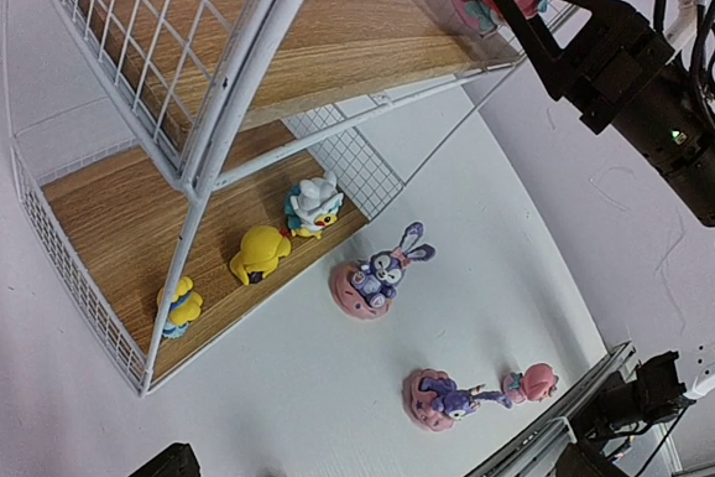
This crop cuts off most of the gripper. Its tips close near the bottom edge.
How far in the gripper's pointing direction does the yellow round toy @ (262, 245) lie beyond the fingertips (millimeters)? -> 224
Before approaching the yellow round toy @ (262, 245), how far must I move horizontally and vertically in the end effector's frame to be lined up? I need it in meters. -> left 0.088 and down 0.038
